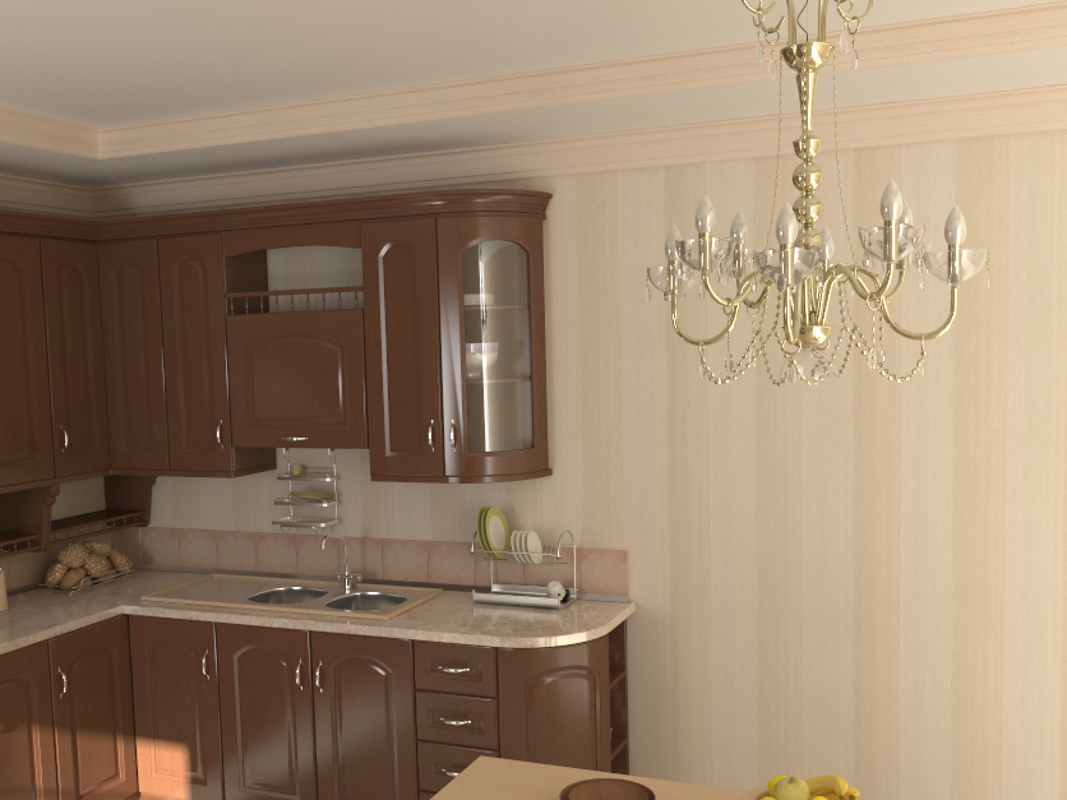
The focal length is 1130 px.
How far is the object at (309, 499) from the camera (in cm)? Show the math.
Edges: (290, 496), (334, 497)
Actual size ≈ 17.7 cm
Size in the image = √((334 − 290)² + (497 − 496)²) = 44 px
Depth = focal length × actual size / size in the image = 1130 × 17.7 / 44 = 454.6 cm
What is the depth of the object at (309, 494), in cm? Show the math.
Edges: (290, 494), (333, 496)
Actual size ≈ 17.2 cm
Size in the image = √((333 − 290)² + (496 − 494)²) = 43 px
Depth = focal length × actual size / size in the image = 1130 × 17.2 / 43 = 452.0 cm
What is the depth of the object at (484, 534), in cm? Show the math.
Edges: (484, 506), (486, 553)
Actual size ≈ 17.4 cm
Size in the image = √((486 − 484)² + (553 − 506)²) = 47 px
Depth = focal length × actual size / size in the image = 1130 × 17.4 / 47 = 418.3 cm
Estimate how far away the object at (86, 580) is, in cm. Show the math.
Edges: (39, 589), (134, 570)
Actual size ≈ 39.8 cm
Size in the image = √((134 − 39)² + (589 − 570)²) = 97 px
Depth = focal length × actual size / size in the image = 1130 × 39.8 / 97 = 463.6 cm
